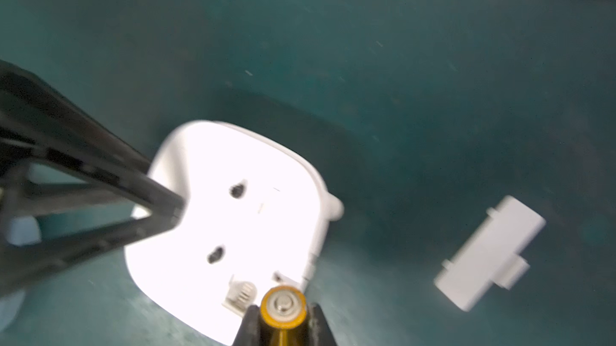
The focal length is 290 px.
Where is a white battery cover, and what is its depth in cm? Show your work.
Position in the image: (490, 250)
Edges: (454, 303), (532, 209)
Size in the image = sqrt((532 - 454)**2 + (303 - 209)**2) = 122 px
True size ~ 6.0 cm
Distance = focal length * true size / size in the image = 290 * 6.0 / 122 = 14.3 cm
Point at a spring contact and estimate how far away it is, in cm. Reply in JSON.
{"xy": [241, 293], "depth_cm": 13.5}
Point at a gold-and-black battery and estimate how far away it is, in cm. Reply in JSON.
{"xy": [283, 319], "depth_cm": 7.5}
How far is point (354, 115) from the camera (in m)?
0.17
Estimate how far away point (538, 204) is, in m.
0.15
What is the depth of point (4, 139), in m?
0.09
